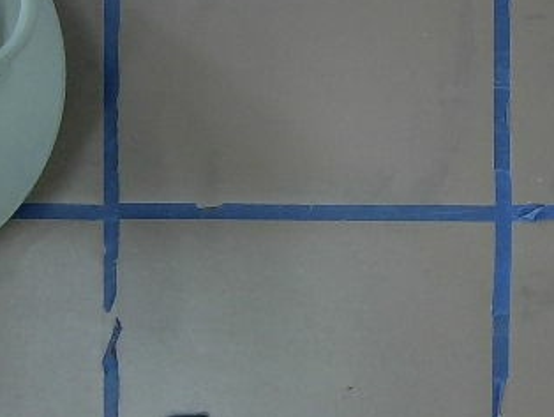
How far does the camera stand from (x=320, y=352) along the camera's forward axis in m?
0.52

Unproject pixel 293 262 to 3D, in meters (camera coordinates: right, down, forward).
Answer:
(0.011, 0.033, 0.515)

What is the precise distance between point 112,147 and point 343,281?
0.546ft

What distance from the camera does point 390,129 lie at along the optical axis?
0.49 metres

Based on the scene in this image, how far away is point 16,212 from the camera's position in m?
0.55

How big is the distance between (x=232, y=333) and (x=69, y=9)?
225 millimetres

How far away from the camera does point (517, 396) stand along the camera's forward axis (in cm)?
49.7

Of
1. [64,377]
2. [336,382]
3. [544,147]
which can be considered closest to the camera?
[544,147]

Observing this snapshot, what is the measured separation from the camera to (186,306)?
1.747 feet

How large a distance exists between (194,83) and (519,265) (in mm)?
228

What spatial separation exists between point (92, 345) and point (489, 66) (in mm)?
303

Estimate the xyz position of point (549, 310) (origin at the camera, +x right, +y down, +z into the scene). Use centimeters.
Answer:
(16.5, 6.2, 48.7)

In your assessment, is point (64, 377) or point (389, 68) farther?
point (64, 377)

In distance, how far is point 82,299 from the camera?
545mm

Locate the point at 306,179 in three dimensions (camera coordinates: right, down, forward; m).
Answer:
(0.018, -0.018, 0.508)

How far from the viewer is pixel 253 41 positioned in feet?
1.65

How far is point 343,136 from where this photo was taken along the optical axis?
500mm

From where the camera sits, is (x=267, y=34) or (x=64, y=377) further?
(x=64, y=377)

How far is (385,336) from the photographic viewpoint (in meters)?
0.51

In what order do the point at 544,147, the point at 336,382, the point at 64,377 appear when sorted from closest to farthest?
the point at 544,147
the point at 336,382
the point at 64,377

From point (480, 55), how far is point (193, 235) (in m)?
0.21

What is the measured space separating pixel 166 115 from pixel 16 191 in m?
0.10

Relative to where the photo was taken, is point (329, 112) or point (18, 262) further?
point (18, 262)
